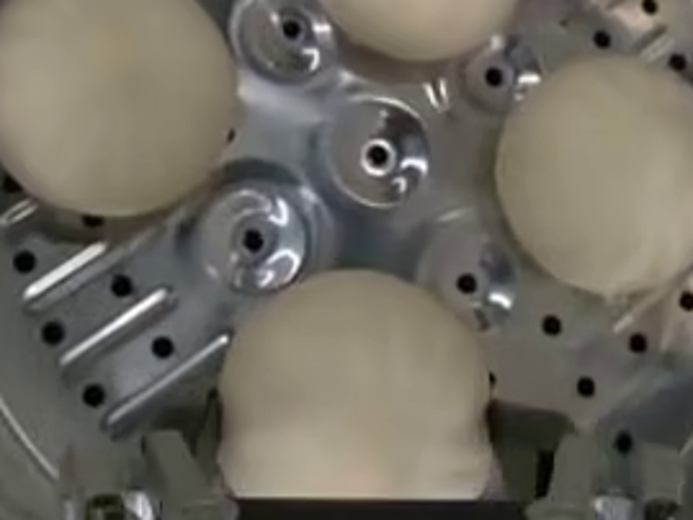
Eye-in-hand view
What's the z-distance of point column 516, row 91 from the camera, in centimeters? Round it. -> 29 centimeters.
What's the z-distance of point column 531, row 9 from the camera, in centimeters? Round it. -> 29 centimeters.
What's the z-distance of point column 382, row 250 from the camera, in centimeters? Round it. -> 27 centimeters.
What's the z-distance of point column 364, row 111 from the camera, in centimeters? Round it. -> 28 centimeters.
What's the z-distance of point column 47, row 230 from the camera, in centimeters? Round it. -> 25 centimeters.
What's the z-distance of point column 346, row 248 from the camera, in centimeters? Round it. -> 27 centimeters.
